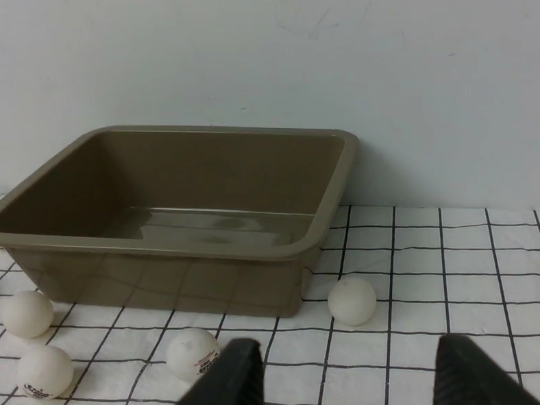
Question: Which one is more in the foreground, the spot at pixel (312, 56) or the spot at pixel (59, 135)?
Answer: the spot at pixel (312, 56)

Question: Say the depth of the spot at pixel (54, 347). Roughly is fine.
Answer: roughly 49 cm

Question: Camera distance of the spot at pixel (252, 158)? Roughly is fine.
Answer: roughly 67 cm

Question: I need to know if the spot at pixel (10, 0) is closer than 200 cm to the camera.
Answer: yes

Question: i need the depth for the spot at pixel (260, 181)
Roughly is fine.
Answer: roughly 68 cm

Question: Calculate the distance from the spot at pixel (59, 135) to the spot at pixel (54, 347). Roughly is fine.
Answer: roughly 33 cm

Question: Range to the spot at pixel (372, 379)? Roughly is fine.
Answer: roughly 46 cm

Question: what's the real distance the spot at pixel (252, 158) to the spot at pixel (10, 0)
Roughly is fine.
Answer: roughly 30 cm

